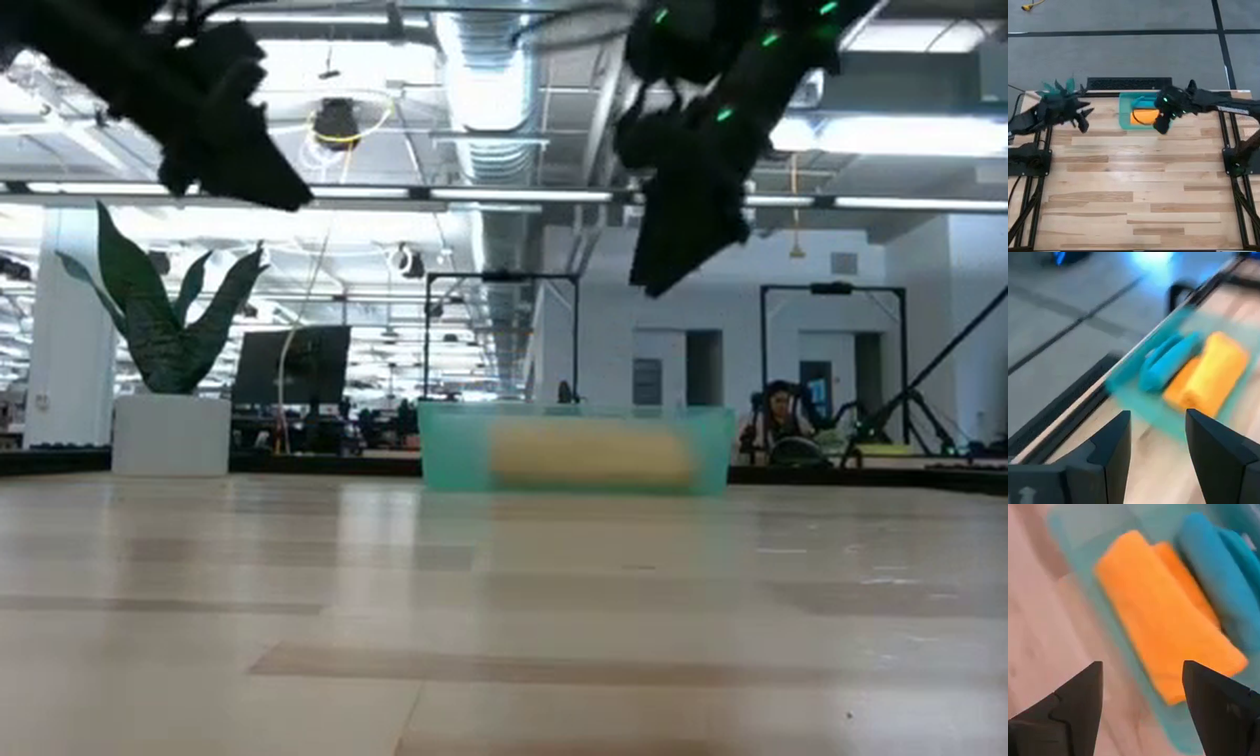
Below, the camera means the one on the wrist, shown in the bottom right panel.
Prompt: What's the forward offset of the smaller rolled teal-blue microfibre towel at 1231,576 from the fingertips along the tool axis?
A: 15.2 centimeters
B: 4.2 centimeters
C: 8.0 centimeters
Response: A

Prompt: In this wrist-cam shot, is the smaller rolled teal-blue microfibre towel at 1231,576 on the left or the right side of the fingers?
A: right
B: left
Response: A

